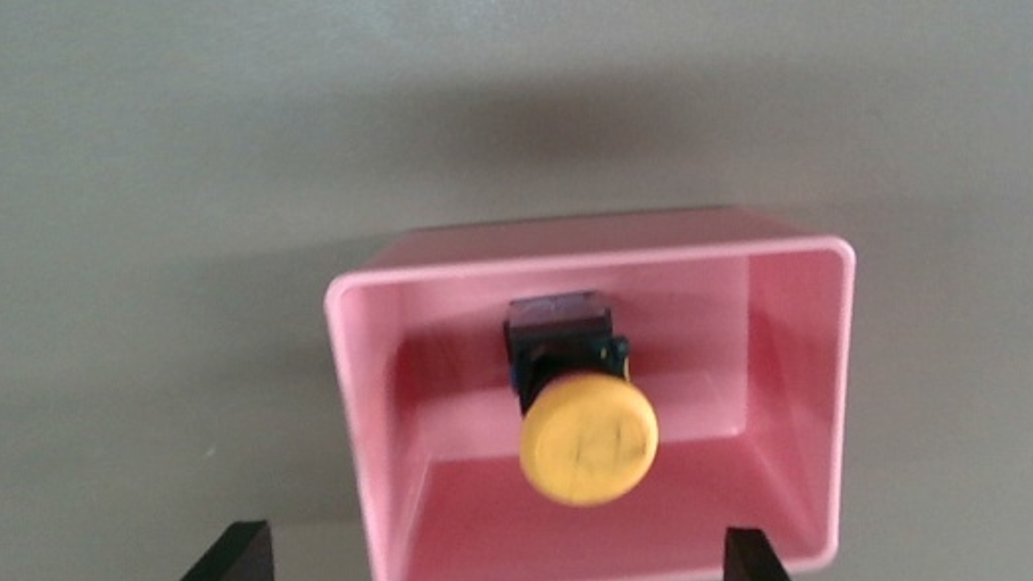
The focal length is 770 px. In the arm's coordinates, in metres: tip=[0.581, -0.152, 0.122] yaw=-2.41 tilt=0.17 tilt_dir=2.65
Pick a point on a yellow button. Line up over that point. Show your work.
Yellow button: at (587, 435)
Going straight down, the gripper lands at: (504, 375)
Offset right in the image ≈ 0.023 m
Offset up in the image ≈ 0.001 m
Image right, in the arm's axes = (cos(yaw), sin(yaw)) = (cos(-2.41), sin(-2.41)) = (-0.744, -0.668)
Image up, in the arm's axes = (-sin(yaw), cos(yaw)) = (0.668, -0.744)
Move = offset right × image right + offset up × image up = 0.023 × (-0.744, -0.668) + 0.001 × (0.668, -0.744) = (-0.016, -0.016) m
Target = tip + move = (0.581, -0.152) + (-0.016, -0.016) = (0.565, -0.168) m
Length of the move = √((-0.016)² + (-0.016)²) = 0.023 m
Lined up to begin with (within 0.02 m)? 0.023 ≥ 0.02, so no
